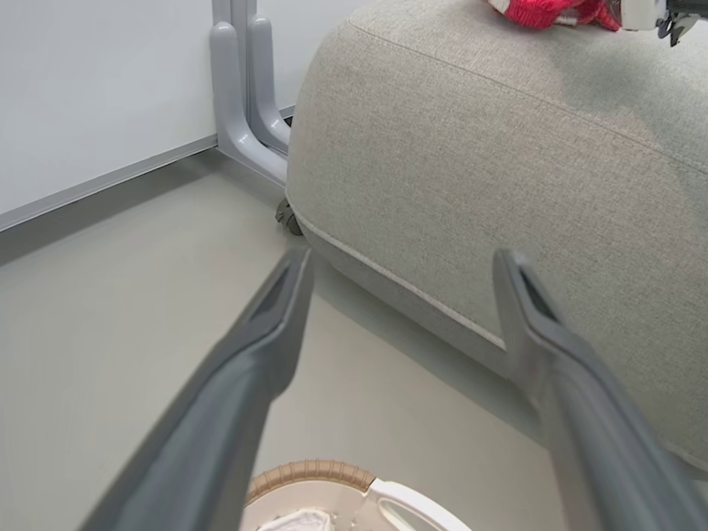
- Identify the one closer to the camera: the grey post at x=245, y=60 or the grey seat at x=627, y=198.
= grey seat
- In this picture, how far from the camera is point x=482, y=376 in centimeters? Leave out the unit.
= 52.5
- Q: distance between point x=654, y=16 and the grey post at x=245, y=60 in centimeters? Leave out the unit.
= 53.9
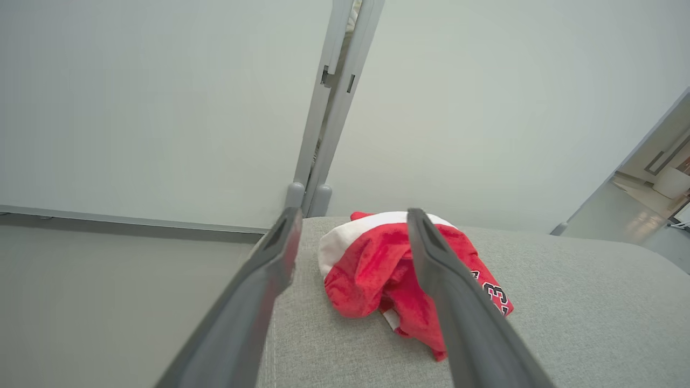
- Identify the one closer to the camera: point x=547, y=103 or the grey seat at x=582, y=302.
= grey seat at x=582, y=302
- In this picture, how far from the camera is point x=160, y=194 in centimeters? Leave out the unit.
= 57.5
- Q: distance between the grey seat at x=582, y=302 and point x=160, y=194 in centimeters? Leave out the unit.
= 78.7
